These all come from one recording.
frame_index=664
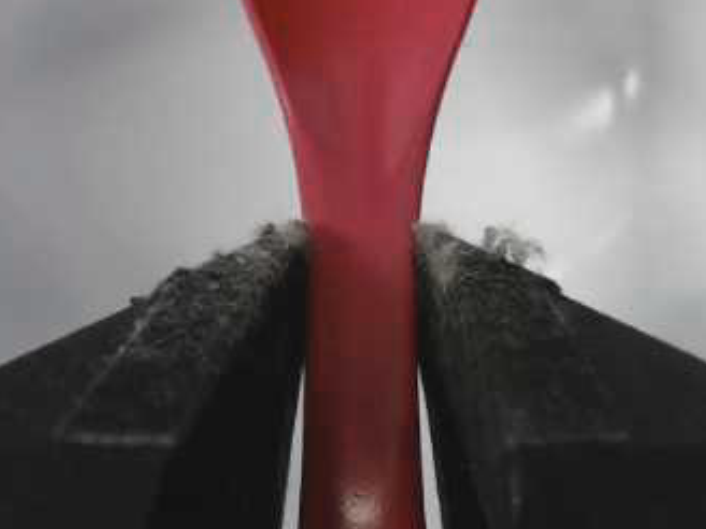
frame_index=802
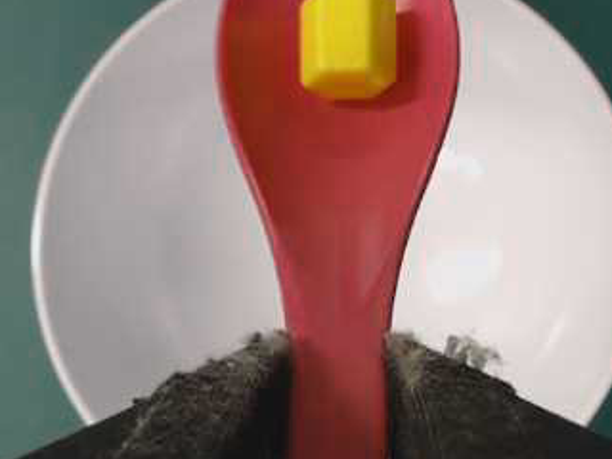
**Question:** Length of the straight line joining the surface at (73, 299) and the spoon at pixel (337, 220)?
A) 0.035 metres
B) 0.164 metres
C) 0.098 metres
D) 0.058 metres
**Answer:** B

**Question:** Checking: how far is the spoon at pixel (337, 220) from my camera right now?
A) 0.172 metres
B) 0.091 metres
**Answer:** A

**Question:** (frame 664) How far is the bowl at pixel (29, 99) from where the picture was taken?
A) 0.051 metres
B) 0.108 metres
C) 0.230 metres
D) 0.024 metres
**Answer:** C

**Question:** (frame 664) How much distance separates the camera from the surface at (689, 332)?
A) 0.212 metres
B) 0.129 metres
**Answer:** A

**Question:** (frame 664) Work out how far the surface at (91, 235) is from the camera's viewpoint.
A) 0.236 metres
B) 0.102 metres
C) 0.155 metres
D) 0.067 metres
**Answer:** A

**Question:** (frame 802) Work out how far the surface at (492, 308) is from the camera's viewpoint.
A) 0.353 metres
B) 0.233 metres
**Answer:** A

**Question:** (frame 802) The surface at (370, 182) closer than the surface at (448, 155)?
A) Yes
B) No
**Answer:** A

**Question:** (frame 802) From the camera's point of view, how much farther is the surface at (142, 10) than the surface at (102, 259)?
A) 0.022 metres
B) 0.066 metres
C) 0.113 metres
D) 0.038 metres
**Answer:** B

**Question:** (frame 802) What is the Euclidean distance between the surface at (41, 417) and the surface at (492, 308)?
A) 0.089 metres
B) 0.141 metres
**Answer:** B

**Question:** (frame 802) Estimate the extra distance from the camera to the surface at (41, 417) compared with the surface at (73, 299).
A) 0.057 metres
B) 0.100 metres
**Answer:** A

